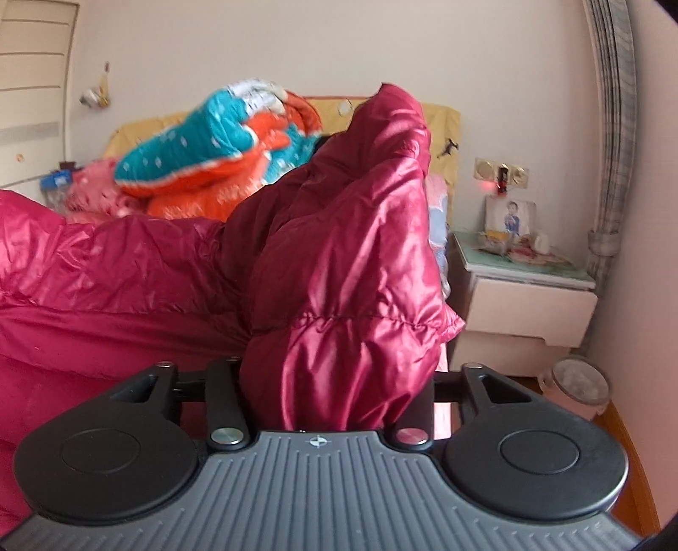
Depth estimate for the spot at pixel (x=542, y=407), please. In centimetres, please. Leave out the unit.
6.1
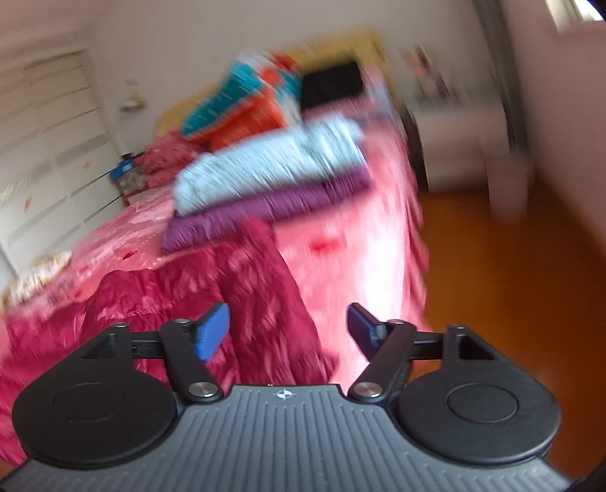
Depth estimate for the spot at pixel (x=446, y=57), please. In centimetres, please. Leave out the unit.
110.7
